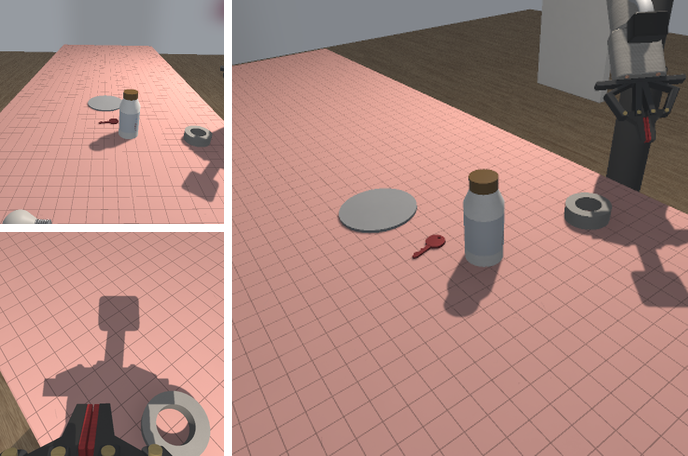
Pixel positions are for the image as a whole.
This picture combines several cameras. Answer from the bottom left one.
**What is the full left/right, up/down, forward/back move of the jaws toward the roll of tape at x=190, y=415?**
7.4 cm right / 4.9 cm down / 6.2 cm forward

